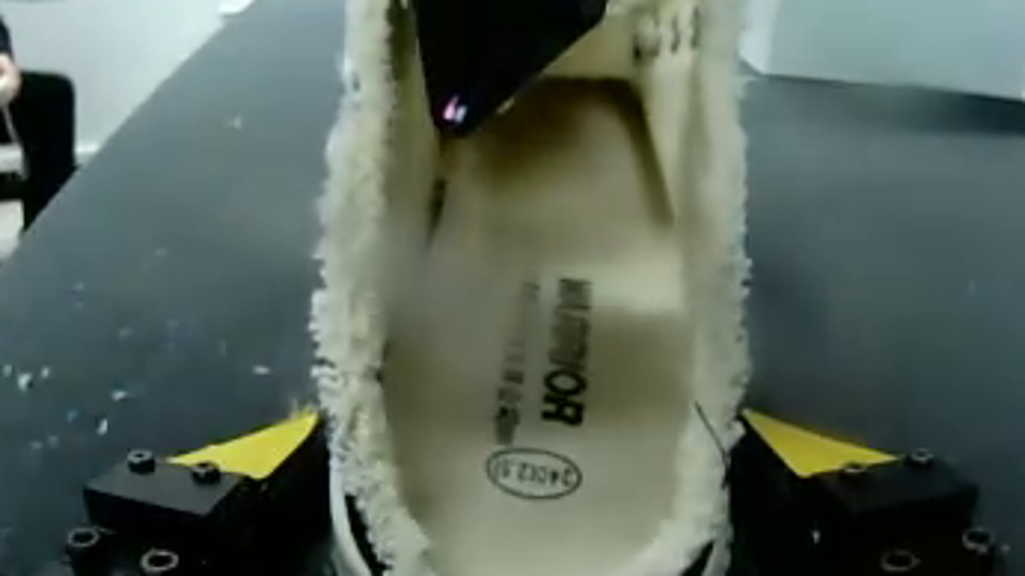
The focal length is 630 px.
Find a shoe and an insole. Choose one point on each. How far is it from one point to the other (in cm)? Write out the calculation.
Shoe: pixel (530, 301), depth ≈ 14.6 cm
Insole: pixel (539, 366), depth ≈ 12.9 cm
Offset in the image plane ≈ 1.2 cm
Depth offset = 14.6 - 12.9 = 1.7 cm
Distance = √(offset in the image plane² + depth offset²) = √(1.2² + 1.7²) = 2.1 cm
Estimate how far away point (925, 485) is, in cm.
6.5
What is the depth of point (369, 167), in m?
0.11
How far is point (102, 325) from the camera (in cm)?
15.7
